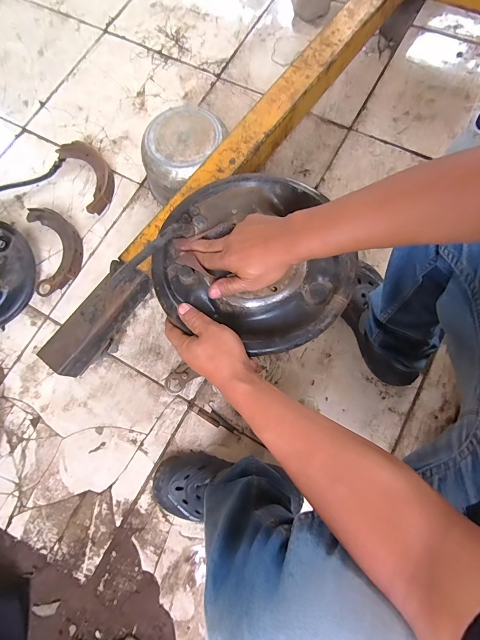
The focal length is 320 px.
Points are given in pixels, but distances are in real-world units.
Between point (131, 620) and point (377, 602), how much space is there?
60.8 cm

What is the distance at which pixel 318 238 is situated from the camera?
339 millimetres

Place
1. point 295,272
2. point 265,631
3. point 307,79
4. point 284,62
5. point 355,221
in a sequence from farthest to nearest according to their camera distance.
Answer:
point 284,62
point 307,79
point 295,272
point 355,221
point 265,631

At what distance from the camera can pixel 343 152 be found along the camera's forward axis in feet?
2.77

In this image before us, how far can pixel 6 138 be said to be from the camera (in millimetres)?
887

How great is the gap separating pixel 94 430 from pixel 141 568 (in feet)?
0.93

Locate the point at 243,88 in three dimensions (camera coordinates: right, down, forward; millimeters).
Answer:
(9, -645, 902)

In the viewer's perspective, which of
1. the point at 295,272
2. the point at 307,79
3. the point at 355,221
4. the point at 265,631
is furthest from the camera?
the point at 307,79

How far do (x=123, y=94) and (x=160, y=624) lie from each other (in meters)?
1.23

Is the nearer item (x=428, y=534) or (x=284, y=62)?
(x=428, y=534)

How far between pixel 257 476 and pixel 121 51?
1173mm

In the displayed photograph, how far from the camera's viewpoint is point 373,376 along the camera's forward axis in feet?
2.25

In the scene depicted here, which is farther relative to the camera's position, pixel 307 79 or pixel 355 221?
pixel 307 79

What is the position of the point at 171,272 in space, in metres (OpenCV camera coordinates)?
(-0.094, -0.065, 0.443)

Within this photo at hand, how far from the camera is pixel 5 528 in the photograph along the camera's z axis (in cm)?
65.4

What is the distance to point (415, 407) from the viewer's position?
2.198 feet

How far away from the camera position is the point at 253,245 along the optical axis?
1.229ft

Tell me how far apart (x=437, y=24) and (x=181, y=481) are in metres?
1.42

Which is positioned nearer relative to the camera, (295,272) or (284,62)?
(295,272)

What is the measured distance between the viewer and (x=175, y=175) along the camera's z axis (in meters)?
0.71

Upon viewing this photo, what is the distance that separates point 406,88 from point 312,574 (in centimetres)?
107.4

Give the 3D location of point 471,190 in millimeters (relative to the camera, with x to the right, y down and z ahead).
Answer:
(187, -104, 261)

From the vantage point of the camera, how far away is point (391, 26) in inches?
36.32
